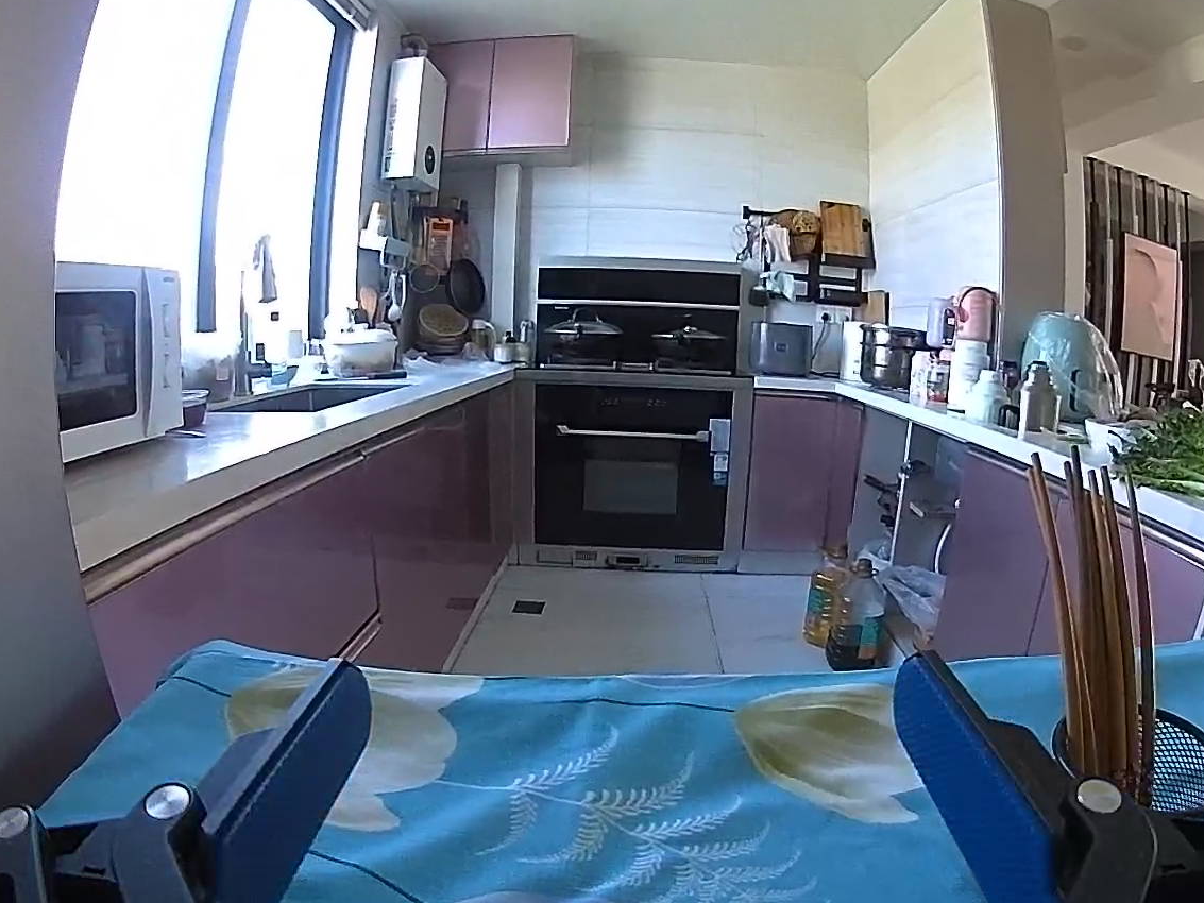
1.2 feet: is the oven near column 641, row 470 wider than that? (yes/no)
yes
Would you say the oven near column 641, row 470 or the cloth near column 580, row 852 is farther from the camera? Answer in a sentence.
The oven is the more distant one.
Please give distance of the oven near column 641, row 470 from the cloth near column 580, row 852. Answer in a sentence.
The distance is about 7.4 feet.
